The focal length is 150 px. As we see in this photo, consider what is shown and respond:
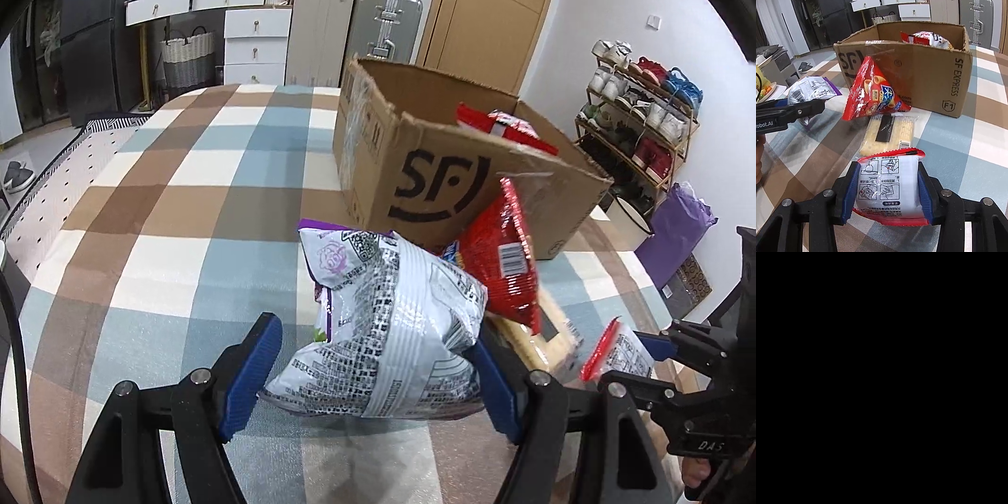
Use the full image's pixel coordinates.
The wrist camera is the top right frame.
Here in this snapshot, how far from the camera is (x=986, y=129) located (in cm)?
16.8

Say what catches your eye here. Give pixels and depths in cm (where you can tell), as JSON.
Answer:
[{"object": "clear cracker pack", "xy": [889, 132]}, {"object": "red triangular snack bag", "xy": [877, 95], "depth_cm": 17.9}, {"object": "open cardboard box", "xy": [927, 73], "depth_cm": 16.2}, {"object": "silver bag", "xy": [811, 90], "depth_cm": 18.6}]

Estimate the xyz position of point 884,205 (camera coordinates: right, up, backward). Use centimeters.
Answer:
(0.1, -5.5, -8.9)

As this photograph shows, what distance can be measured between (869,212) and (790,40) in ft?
12.601

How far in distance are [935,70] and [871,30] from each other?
214 millimetres

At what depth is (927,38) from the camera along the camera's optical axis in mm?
170

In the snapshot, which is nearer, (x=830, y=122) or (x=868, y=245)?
(x=868, y=245)

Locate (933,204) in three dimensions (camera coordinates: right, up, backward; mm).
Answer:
(27, -42, -65)

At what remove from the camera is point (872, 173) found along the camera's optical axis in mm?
105

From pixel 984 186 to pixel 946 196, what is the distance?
0.099m

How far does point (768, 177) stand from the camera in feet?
0.601

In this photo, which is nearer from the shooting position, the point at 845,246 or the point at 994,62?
the point at 845,246

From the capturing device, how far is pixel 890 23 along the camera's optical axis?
272mm

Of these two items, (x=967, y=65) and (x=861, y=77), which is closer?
(x=967, y=65)

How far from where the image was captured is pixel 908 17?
4.334 ft

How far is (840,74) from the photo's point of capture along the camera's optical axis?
37.3 centimetres

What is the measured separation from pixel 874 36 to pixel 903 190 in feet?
1.064

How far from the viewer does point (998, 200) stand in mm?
105
